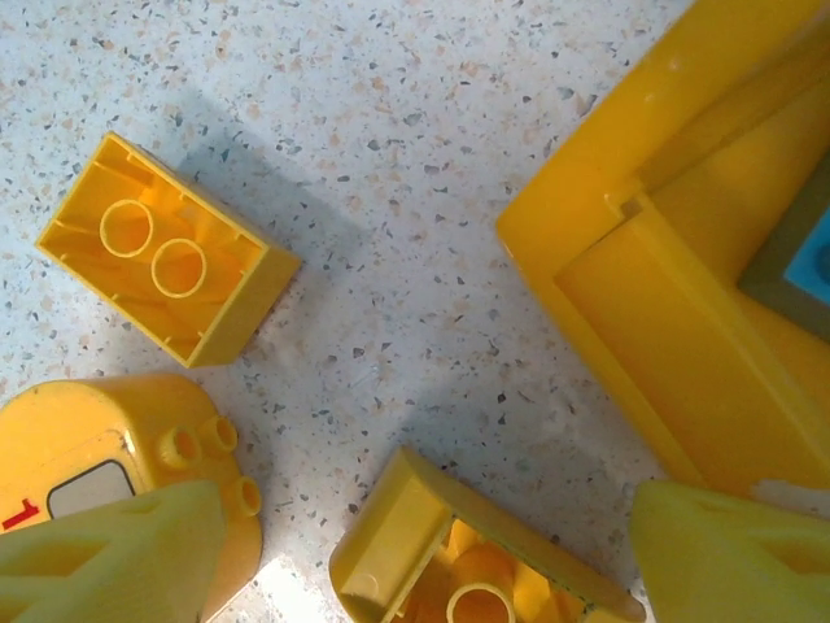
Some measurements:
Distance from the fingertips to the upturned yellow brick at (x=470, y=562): 2.1 centimetres.
